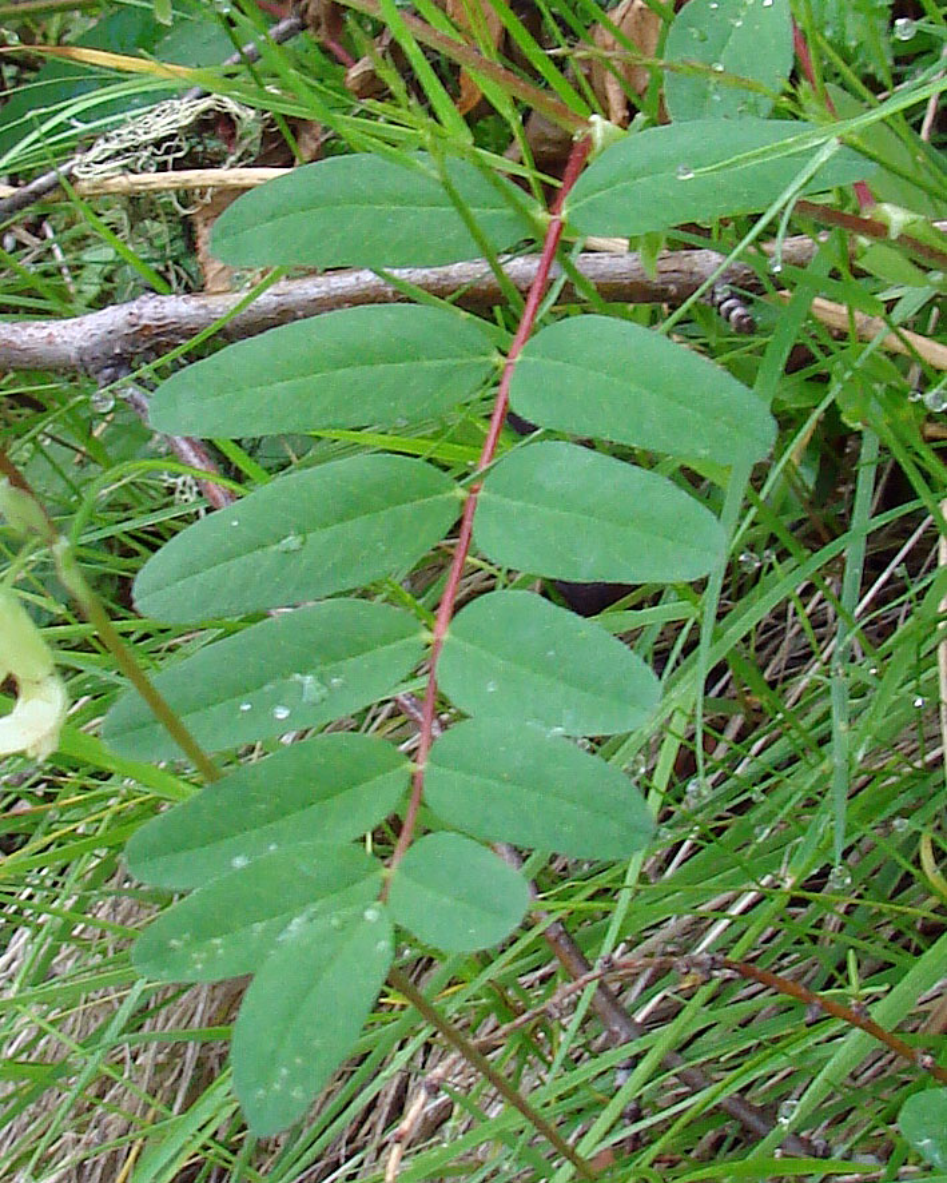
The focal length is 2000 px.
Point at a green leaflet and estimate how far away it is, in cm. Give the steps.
Pixel: (331, 374)
Opposite edges: (150, 409), (492, 347)
Span in pixels = √((492 − 150)² + (409 − 347)²) = 348 px
True span ≈ 3.2 cm
Distance = focal length × true span / span in pixels = 2000 × 3.2 / 348 = 18.4 cm
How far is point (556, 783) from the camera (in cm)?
16.1
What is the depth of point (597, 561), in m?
0.169
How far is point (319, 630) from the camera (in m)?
0.173
